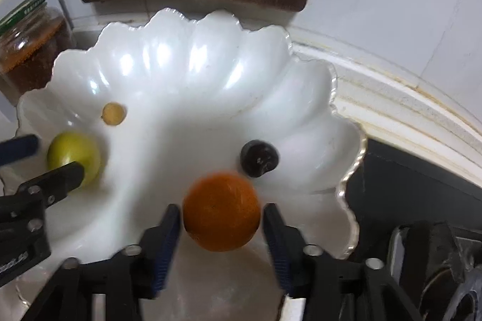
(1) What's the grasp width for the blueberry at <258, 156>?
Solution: roughly 2.7 cm
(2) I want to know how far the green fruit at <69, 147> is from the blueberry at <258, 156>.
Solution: Around 13.8 cm, point to point.
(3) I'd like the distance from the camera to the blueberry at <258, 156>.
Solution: Estimated at 15.3 cm.
